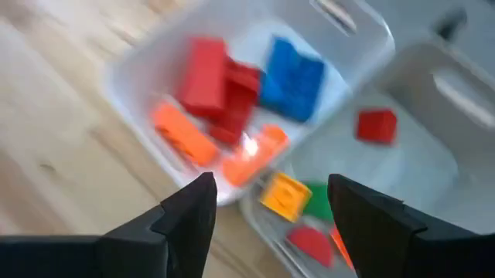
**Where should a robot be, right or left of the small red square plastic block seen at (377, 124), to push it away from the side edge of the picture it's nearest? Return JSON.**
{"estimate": "right"}

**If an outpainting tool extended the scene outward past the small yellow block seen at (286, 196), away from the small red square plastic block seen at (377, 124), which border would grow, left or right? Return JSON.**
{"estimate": "left"}

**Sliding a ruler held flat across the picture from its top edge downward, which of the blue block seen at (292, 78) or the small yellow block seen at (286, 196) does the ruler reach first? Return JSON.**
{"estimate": "the blue block"}

